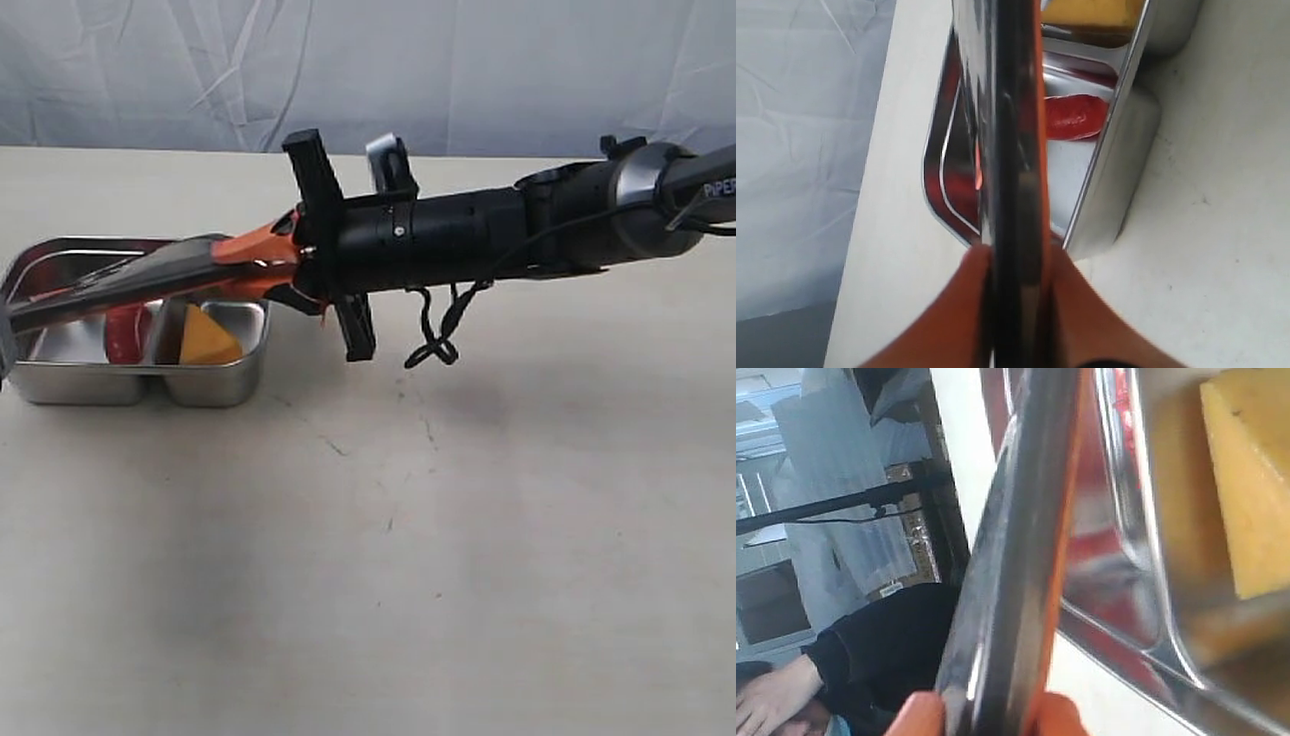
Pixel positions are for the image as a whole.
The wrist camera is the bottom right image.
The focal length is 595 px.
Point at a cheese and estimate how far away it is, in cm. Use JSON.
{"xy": [1268, 473], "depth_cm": 15.8}
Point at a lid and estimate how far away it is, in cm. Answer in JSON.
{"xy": [1020, 555], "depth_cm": 9.2}
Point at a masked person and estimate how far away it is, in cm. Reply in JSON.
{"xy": [764, 725], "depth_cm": 85.5}
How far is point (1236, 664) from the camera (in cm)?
18.9
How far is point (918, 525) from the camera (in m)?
1.818
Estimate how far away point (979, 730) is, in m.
0.094
